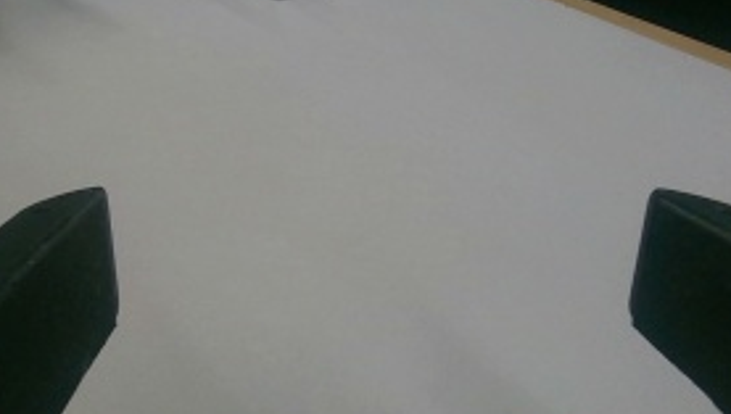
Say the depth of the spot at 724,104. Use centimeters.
About 38.8 cm
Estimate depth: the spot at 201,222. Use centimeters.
About 23.1 cm
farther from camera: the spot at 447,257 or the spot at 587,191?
The spot at 587,191
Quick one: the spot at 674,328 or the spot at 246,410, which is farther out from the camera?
The spot at 246,410
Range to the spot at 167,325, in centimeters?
About 19.1 cm
